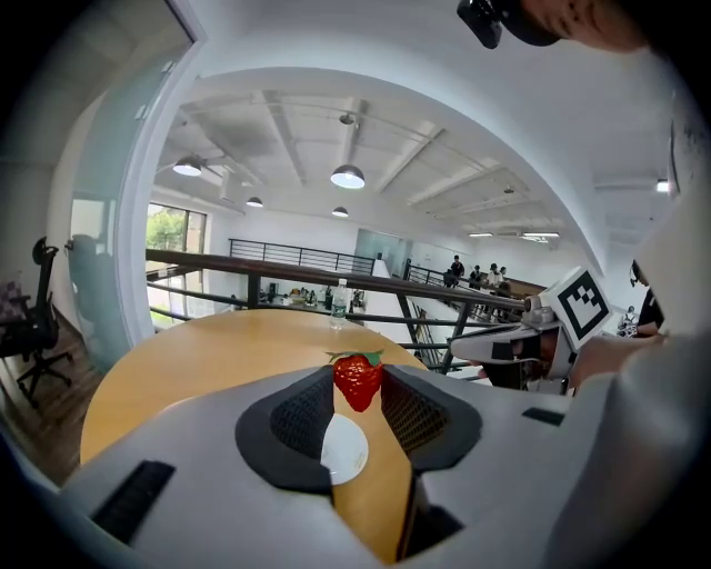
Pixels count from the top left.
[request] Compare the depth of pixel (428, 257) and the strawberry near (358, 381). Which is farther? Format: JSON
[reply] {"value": "pixel (428, 257)"}
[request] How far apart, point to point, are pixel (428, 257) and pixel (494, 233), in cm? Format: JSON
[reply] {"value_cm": 282.7}
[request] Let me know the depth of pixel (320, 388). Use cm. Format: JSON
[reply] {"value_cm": 8.8}
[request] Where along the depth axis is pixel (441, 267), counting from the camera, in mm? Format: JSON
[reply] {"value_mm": 6775}
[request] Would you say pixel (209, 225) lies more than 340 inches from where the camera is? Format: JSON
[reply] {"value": false}
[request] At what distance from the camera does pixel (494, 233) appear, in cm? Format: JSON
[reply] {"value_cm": 517.2}
